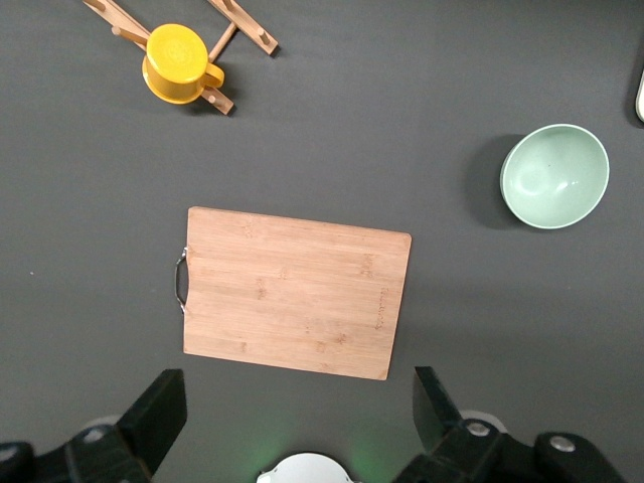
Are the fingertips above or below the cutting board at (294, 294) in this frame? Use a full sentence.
In the frame, the fingertips are below the cutting board at (294, 294).

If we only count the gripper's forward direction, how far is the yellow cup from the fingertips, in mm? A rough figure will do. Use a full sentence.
The remaining forward travel before the fingers are even with the yellow cup is 302 mm.

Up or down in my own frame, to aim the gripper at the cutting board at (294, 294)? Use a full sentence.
In the gripper's frame, the vertical direction toward the cutting board at (294, 294) is down.

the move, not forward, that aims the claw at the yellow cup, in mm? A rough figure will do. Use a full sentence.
In the plane at right angles to the fingers, the tool must move to align with the yellow cup by 159 mm left and 238 mm up.

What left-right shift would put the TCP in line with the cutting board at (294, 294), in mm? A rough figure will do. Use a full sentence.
Laterally, the cutting board lies away from the gripper tips by 37 mm left.

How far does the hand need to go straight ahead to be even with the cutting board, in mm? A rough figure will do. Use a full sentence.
The remaining forward travel before the fingers are even with the cutting board is 428 mm.

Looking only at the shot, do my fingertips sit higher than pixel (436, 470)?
Yes.

